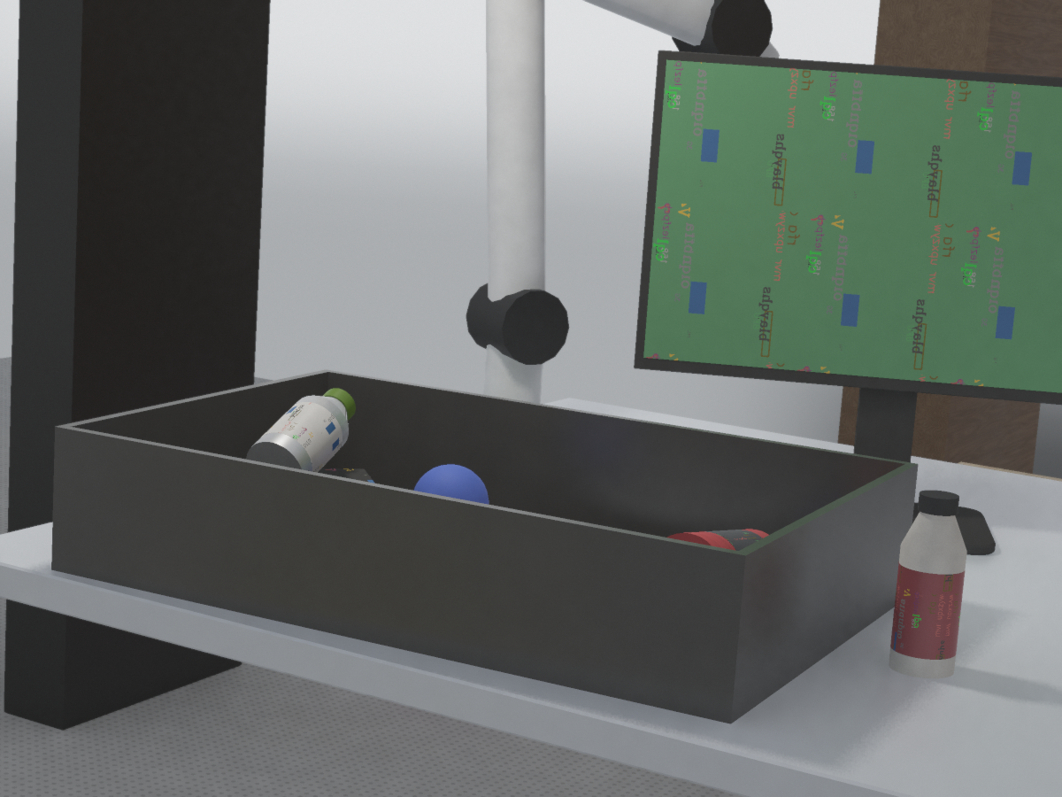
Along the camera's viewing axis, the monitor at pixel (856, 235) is 198 centimetres out.
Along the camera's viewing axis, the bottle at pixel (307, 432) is 166 centimetres out.
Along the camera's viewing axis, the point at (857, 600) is 164 centimetres out.
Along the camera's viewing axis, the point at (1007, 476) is 231 centimetres out.
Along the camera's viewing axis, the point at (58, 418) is 370 centimetres out.
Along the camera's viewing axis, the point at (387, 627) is 153 centimetres out.
